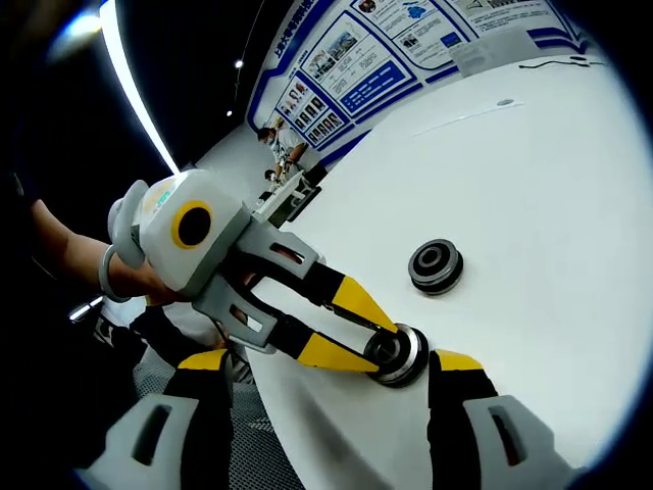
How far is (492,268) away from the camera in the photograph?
0.121 m

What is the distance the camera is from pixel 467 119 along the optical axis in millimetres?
295

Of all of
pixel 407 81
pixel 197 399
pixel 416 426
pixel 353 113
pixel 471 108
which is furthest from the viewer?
pixel 353 113

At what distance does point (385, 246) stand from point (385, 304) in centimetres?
7.9

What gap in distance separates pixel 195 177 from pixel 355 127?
2.903 m

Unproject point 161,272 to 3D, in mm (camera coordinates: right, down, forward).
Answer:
(-92, 10, 91)

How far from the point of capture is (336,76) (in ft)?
6.217

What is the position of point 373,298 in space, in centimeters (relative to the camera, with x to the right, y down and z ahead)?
(4.0, 4.2, 19.3)

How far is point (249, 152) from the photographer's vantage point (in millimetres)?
3874

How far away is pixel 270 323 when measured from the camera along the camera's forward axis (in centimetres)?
12.1

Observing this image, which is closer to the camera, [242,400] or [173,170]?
[242,400]

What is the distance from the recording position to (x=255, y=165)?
394.3cm

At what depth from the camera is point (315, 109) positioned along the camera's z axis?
2556 millimetres

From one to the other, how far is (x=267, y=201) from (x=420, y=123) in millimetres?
2312

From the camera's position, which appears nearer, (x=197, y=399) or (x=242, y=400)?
(x=197, y=399)

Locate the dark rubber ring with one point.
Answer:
(418, 356)

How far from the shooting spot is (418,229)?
212 millimetres

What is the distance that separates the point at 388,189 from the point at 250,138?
14.934ft
